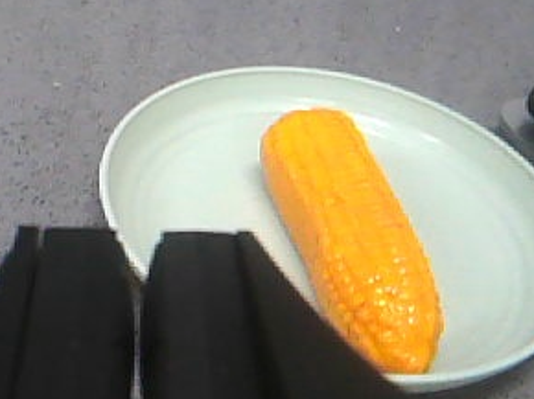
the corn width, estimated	0.04 m
